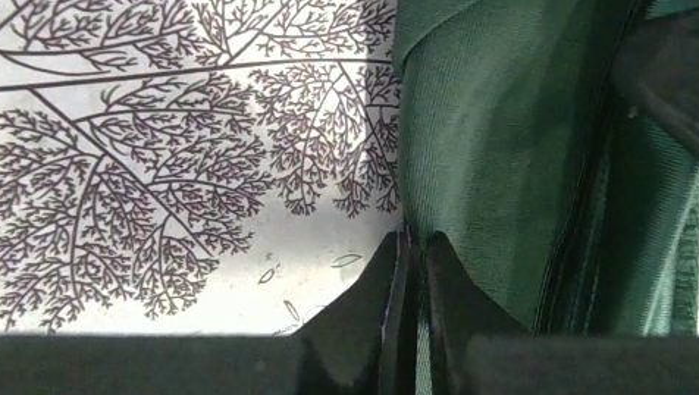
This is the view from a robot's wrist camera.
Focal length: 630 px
Query: Find the distance between the spot at pixel column 529, row 8 and the camera.
a: 26.9 centimeters b: 12.9 centimeters
Result: b
Query: Figure out whether the spot at pixel column 31, row 260 or the spot at pixel column 322, row 144 is nearer the camera.
a: the spot at pixel column 322, row 144 b: the spot at pixel column 31, row 260
Result: b
Query: What's the distance to the spot at pixel column 339, row 304 from the camera position?
a: 4.7 centimeters b: 9.8 centimeters
Result: b
Query: Tell me how far into the scene the spot at pixel column 539, row 251 sits, measured from the camera.
a: 32.9 centimeters b: 16.1 centimeters
Result: b
Query: Order the spot at pixel column 56, row 210 and the spot at pixel column 265, row 332 by distance to the camera: which is closest?
a: the spot at pixel column 56, row 210 b: the spot at pixel column 265, row 332
Result: a
Query: Distance between the spot at pixel column 322, row 144 and the spot at pixel column 265, row 332 please
a: 2.6 centimeters b: 4.4 centimeters c: 1.5 centimeters
Result: b
